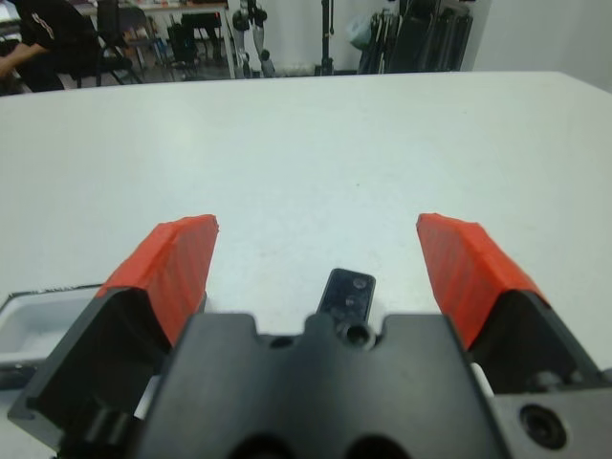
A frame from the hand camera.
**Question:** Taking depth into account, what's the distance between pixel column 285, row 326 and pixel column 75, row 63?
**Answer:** Around 3107 mm, point to point.

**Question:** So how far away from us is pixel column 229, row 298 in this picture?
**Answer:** 181 mm from the camera.

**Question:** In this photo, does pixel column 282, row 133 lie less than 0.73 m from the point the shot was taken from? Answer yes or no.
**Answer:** yes

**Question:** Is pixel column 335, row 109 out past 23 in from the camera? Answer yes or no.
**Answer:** no

